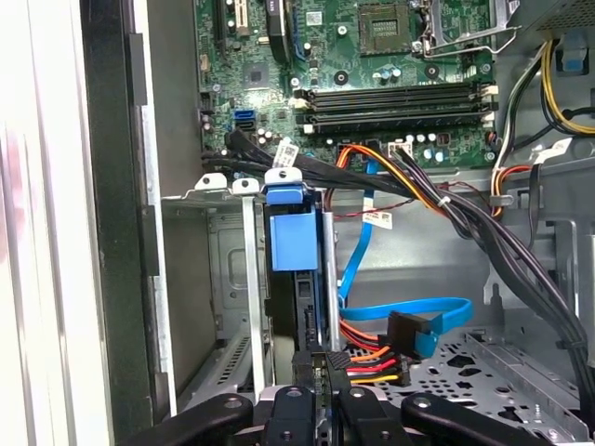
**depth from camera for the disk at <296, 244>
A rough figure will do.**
7 inches

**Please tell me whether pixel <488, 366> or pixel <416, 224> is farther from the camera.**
pixel <416, 224>

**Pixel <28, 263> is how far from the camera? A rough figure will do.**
14 inches

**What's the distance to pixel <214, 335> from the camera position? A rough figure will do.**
12 inches

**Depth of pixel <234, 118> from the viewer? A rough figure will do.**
12 inches

